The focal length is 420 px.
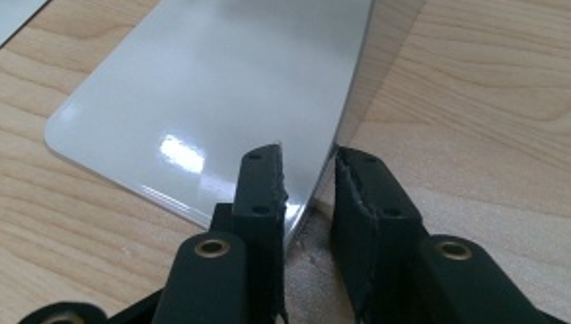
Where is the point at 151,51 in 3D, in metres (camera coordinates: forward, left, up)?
(0.146, 0.047, 0.038)

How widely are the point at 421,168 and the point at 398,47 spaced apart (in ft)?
0.155

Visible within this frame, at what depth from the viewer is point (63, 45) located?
14.9 cm

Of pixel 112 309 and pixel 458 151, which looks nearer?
pixel 112 309

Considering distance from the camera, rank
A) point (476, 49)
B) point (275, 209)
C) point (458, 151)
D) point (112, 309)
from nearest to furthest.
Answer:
point (275, 209)
point (112, 309)
point (458, 151)
point (476, 49)

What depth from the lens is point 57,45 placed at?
14.9 cm

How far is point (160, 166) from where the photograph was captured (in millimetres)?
121

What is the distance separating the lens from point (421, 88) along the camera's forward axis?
0.136m

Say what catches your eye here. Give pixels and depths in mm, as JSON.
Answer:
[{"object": "shiny base plate", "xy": [223, 82], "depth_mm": 138}]

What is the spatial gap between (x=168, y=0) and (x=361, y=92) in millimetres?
84

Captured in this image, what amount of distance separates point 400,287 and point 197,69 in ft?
0.321

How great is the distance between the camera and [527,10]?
15.5 cm

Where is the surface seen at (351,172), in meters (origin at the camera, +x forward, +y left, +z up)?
(0.089, -0.014, -0.002)

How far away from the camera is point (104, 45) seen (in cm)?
14.9

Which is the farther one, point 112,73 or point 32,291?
point 112,73

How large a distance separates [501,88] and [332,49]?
5.5 cm

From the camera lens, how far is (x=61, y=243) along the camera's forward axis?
110 mm

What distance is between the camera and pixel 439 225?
0.112 m
